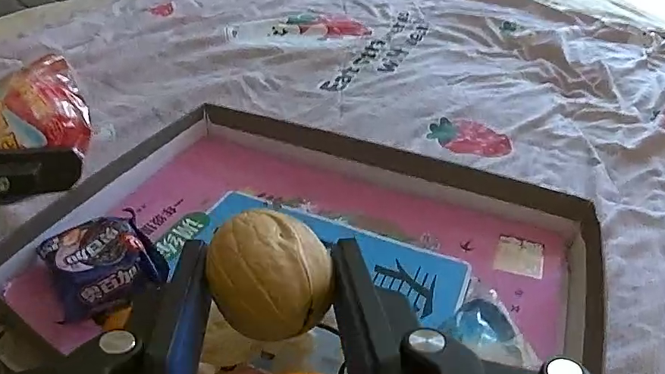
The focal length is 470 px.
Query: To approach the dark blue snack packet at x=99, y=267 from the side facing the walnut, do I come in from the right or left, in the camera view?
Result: Right.
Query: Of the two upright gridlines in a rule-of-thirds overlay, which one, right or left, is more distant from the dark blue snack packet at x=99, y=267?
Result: Right.
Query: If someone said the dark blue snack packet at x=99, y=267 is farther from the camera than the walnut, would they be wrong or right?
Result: Right.
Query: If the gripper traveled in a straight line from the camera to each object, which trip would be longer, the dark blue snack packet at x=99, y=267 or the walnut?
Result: The dark blue snack packet.
